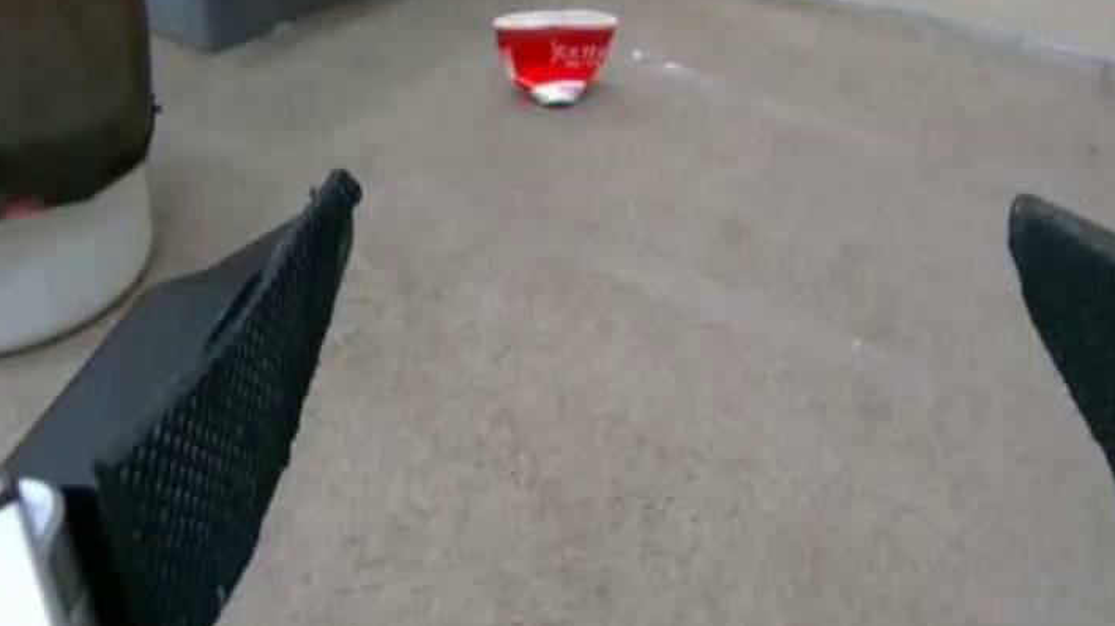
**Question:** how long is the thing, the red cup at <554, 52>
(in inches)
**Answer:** 5.4

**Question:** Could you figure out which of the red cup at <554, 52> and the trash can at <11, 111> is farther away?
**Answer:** red cup

